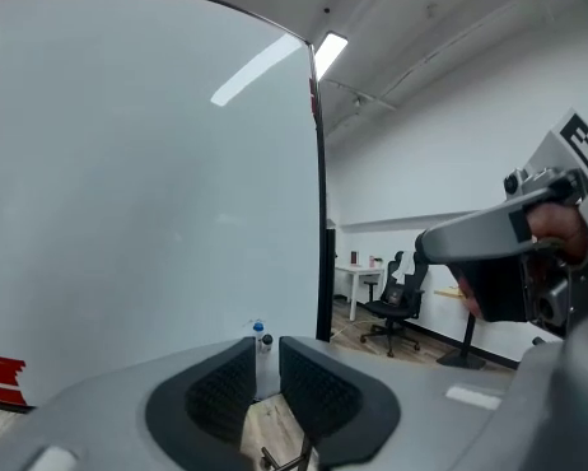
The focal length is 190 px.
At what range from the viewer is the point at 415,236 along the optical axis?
2.51m

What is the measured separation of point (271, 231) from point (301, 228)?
7.2cm

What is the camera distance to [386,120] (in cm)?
281.7

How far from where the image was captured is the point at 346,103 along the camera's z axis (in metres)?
2.80

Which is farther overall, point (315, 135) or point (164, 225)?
point (315, 135)

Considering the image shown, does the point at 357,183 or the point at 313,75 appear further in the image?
the point at 357,183

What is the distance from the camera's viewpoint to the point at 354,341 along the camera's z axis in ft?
7.11

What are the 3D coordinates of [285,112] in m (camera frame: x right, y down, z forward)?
(-0.012, -0.274, 0.390)

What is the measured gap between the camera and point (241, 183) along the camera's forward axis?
1.061ft

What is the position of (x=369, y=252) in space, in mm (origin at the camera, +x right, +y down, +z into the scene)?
(1340, 294, 3316)

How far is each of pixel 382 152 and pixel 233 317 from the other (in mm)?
3440

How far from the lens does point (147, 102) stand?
8.64 inches

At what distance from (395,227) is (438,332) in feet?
5.25

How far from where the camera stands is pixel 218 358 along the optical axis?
0.08 m

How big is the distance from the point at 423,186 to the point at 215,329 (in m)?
2.90

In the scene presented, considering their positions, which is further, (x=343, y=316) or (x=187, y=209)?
(x=343, y=316)

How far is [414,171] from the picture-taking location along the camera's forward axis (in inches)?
96.89

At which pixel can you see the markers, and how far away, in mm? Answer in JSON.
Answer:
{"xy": [259, 327], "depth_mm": 332}
